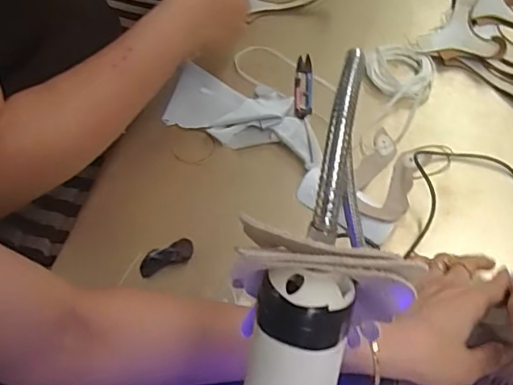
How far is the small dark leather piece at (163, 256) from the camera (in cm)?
46.6
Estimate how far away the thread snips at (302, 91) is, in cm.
60.1
